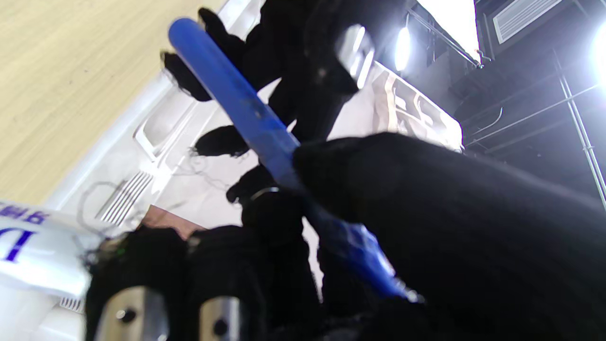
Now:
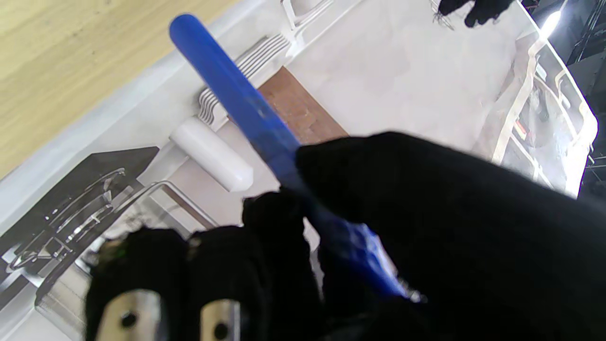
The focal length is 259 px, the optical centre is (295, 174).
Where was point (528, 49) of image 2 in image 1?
[384, 86]
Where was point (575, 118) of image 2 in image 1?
[440, 130]
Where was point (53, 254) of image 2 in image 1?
out of view
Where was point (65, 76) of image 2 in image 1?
out of view
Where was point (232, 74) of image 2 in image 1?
moved
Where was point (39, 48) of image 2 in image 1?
out of view
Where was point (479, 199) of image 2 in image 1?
on the gripper
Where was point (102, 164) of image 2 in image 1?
out of view
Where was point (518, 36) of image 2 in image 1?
[372, 79]
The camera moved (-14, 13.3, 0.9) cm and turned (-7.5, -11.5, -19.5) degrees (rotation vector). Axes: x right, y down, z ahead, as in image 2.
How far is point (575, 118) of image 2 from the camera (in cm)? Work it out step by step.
Same point in image 1: (440, 130)
Lens distortion: too large to triangulate
Estimated depth ≈ 88.6 cm
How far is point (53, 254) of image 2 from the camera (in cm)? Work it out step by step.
Same point in image 1: out of view, so can't triangulate
Estimated depth ≈ 40.9 cm
